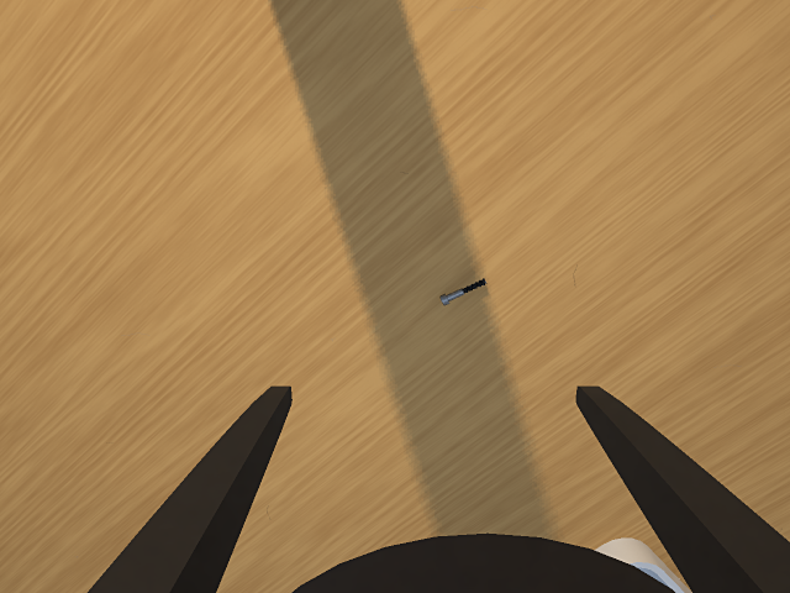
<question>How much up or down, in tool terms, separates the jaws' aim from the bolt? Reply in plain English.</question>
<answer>The tool-frame vertical offset from the gripper line to the bolt comes out to 1.1 cm up.</answer>
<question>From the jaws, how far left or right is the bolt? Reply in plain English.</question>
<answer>To be in line with the bolt, the fingertips should slide 2.1 cm right.</answer>
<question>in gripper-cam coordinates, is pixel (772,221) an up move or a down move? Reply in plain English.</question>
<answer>To aim directly at pixel (772,221), the end effector must shift, in its own camera frame, up.</answer>
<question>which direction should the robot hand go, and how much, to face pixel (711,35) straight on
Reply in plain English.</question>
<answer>The in-plane displacement between the gripper axis and pixel (711,35) amounts to 13.4 cm right and 13.7 cm up.</answer>
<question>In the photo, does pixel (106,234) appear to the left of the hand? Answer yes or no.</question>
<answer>Yes.</answer>
